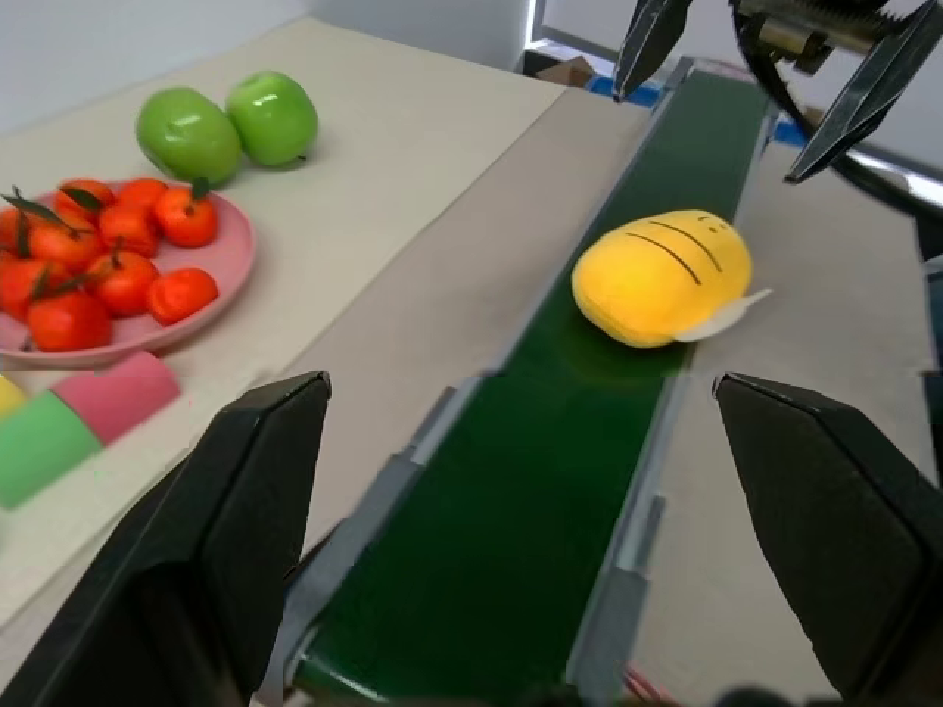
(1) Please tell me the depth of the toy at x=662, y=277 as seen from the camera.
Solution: 0.280 m
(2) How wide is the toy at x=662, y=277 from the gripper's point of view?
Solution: 0.064 m
